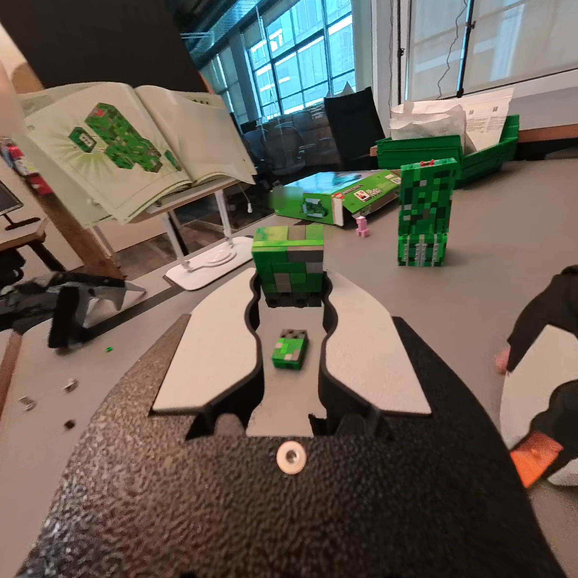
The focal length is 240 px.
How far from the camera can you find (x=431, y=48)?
324.7 cm

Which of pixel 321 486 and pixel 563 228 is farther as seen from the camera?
pixel 563 228

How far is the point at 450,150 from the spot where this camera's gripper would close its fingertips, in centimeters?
68.1

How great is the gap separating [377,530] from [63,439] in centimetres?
36.5

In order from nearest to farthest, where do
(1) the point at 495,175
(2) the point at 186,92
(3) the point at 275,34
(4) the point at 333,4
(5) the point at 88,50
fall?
(5) the point at 88,50 → (2) the point at 186,92 → (1) the point at 495,175 → (4) the point at 333,4 → (3) the point at 275,34

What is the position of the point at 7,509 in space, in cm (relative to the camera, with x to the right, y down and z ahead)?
(-25.1, 19.7, 21.6)

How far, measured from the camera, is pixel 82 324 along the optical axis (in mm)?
435

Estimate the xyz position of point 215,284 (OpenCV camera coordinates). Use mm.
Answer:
(-149, -9, 489)

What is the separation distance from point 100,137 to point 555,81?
4.474 metres

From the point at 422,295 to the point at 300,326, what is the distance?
0.565 feet

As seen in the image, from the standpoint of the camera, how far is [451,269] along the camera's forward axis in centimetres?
36.5

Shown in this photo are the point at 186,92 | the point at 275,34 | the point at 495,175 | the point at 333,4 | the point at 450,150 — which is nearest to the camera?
the point at 186,92

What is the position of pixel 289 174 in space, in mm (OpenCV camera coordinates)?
(2, -1760, 3725)

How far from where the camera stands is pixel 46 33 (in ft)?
1.124

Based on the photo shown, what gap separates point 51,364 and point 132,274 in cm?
248.4

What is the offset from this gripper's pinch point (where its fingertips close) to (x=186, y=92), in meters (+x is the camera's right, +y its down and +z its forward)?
(-0.205, -0.384, 0.341)

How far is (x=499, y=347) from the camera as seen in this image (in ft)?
0.802

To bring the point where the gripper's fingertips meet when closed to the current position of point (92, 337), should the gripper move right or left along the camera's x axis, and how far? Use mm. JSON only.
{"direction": "left", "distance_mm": 341}

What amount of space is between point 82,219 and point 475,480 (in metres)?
0.498

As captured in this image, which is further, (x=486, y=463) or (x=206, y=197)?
(x=206, y=197)

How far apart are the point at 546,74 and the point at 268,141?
10.934ft

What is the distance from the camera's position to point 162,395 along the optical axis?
0.213ft

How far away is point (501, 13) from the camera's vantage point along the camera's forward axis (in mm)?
2728

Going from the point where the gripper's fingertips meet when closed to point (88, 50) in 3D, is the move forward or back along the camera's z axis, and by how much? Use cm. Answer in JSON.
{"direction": "forward", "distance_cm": 23.0}

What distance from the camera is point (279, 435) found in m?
0.221

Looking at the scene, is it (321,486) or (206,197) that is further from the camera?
(206,197)

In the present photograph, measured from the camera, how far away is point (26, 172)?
1.685m
